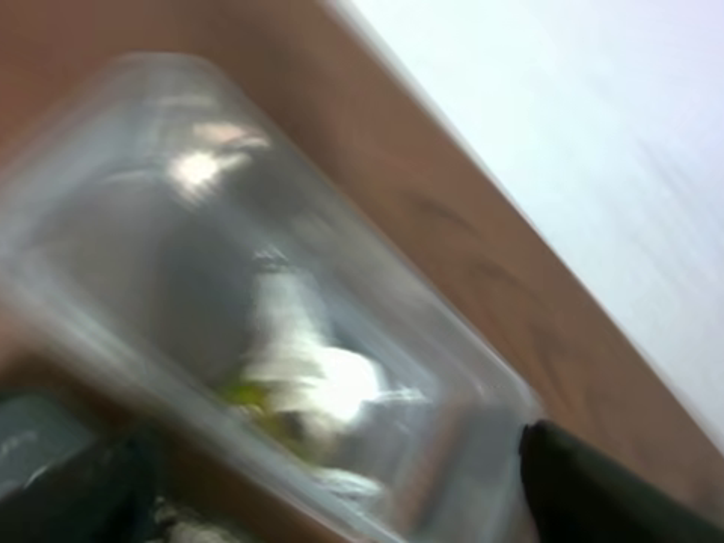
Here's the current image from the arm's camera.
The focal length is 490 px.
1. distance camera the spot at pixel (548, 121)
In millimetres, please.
440
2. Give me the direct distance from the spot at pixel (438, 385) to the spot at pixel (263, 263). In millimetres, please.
182
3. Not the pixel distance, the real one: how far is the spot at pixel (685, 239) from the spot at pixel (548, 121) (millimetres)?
176
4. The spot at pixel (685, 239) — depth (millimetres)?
472
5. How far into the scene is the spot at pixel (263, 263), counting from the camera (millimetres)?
357
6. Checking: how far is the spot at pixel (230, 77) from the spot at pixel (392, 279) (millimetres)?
210
